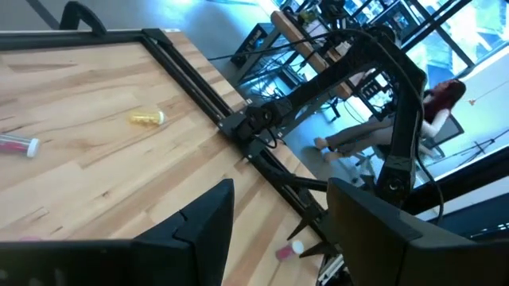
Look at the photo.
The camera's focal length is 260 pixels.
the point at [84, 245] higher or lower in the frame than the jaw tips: lower
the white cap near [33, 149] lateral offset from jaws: 0.323 metres left
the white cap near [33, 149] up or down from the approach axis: down
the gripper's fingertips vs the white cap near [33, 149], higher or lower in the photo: lower
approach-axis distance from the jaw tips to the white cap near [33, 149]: 0.233 metres
